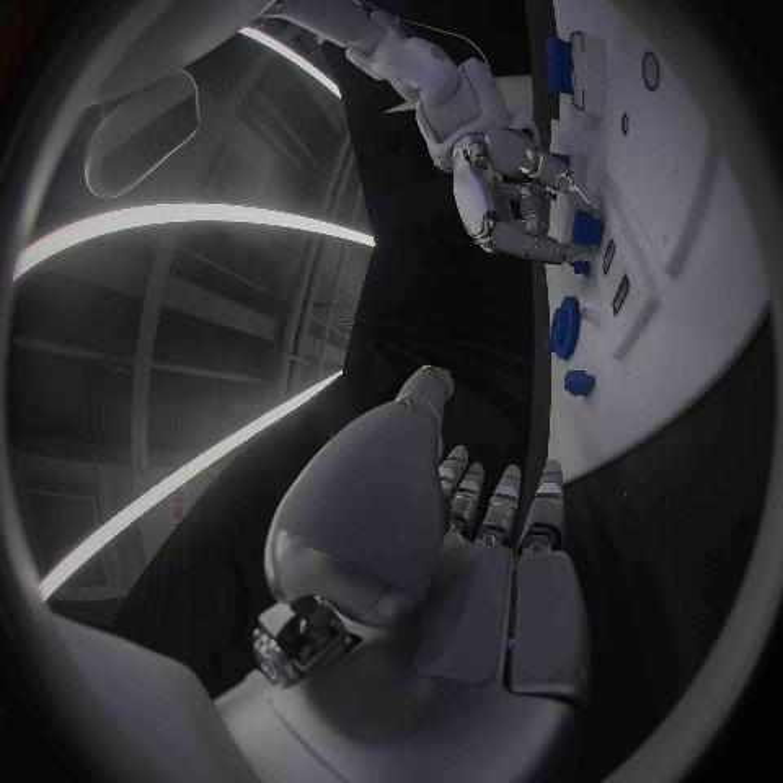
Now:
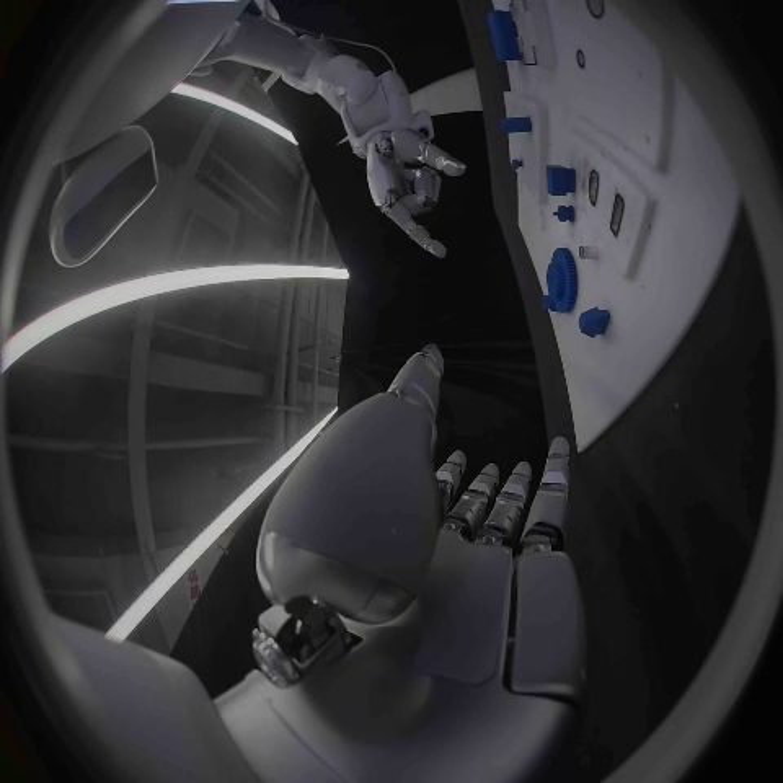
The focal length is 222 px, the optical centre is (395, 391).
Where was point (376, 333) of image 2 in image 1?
[391, 309]
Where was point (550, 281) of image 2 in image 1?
[554, 324]
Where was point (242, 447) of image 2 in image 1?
[244, 386]
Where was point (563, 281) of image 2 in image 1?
[565, 329]
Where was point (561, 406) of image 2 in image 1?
[542, 441]
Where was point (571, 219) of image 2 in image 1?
[586, 274]
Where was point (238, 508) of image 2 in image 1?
[233, 444]
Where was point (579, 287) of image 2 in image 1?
[578, 342]
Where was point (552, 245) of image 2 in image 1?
[565, 289]
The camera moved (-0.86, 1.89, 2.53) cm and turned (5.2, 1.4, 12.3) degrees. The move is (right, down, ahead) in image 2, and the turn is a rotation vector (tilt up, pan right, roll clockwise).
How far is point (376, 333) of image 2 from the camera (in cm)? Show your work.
Same point in image 1: (391, 309)
Lens distortion: too large to triangulate
Depth ≈ 138.2 cm
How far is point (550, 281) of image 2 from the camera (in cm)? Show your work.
Same point in image 1: (554, 324)
Lens distortion: too large to triangulate
Depth ≈ 20.1 cm
